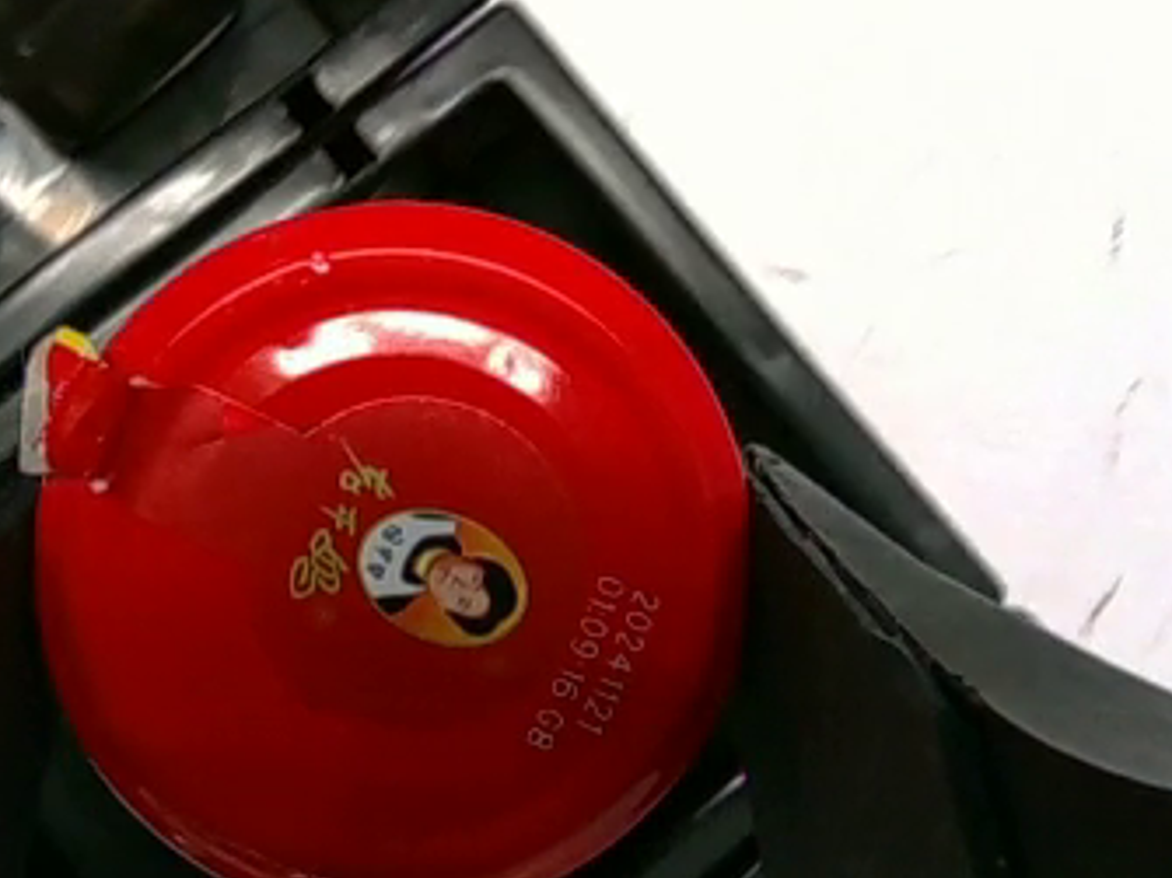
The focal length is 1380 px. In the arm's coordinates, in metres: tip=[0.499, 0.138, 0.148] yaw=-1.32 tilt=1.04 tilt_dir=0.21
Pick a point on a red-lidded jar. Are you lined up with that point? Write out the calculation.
Red-lidded jar: at (397, 603)
Where the gripper would land if lowered straight down: (404, 477)
Gap right in the image ≈ -0.001 m
Gap up in the image ≈ -0.012 m
Image right, in the arm's axes = (cos(yaw), sin(yaw)) = (cos(-1.32), sin(-1.32)) = (0.248, -0.969)
Image up, in the arm's axes = (-sin(yaw), cos(yaw)) = (0.969, 0.248)
Move = gap right * image right + gap up * image up = -0.001 * (0.248, -0.969) + (-0.012) * (0.969, 0.248) = (-0.012, -0.002) m
New position = tip + move = (0.499, 0.138) + (-0.012, -0.002) = (0.487, 0.136) m
Distance to move = sqrt((-0.012)^2 + (-0.002)^2) = 0.012 m
Lined up (within 0.02 m)? 0.012 < 0.02, so yes
